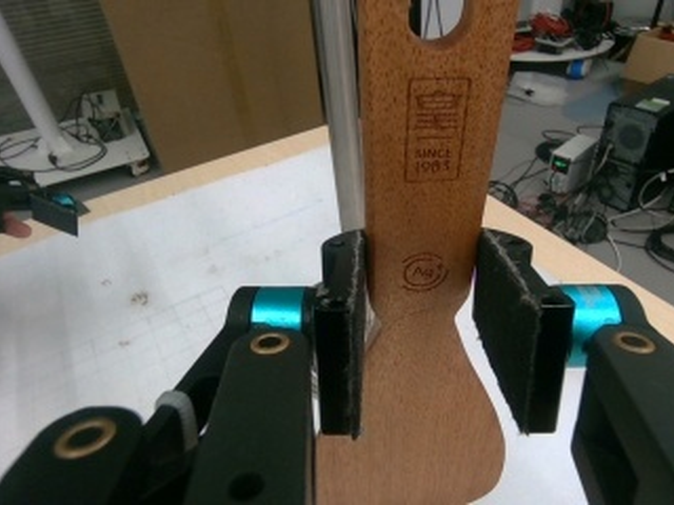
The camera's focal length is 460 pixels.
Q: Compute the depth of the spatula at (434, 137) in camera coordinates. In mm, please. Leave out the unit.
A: 87
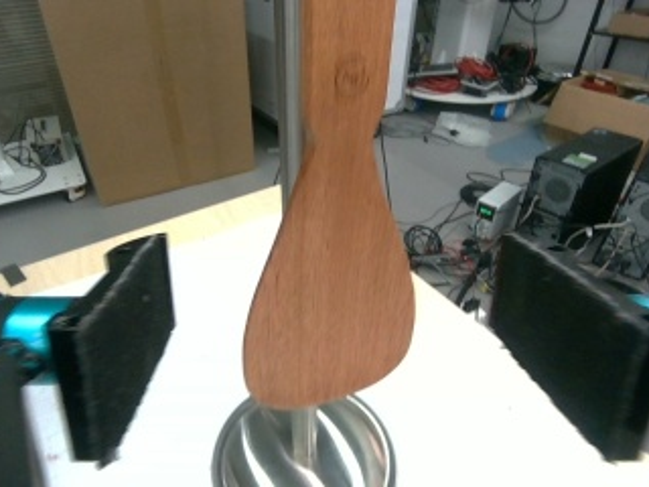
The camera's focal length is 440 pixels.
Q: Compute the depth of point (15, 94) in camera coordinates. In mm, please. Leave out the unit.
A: 2138
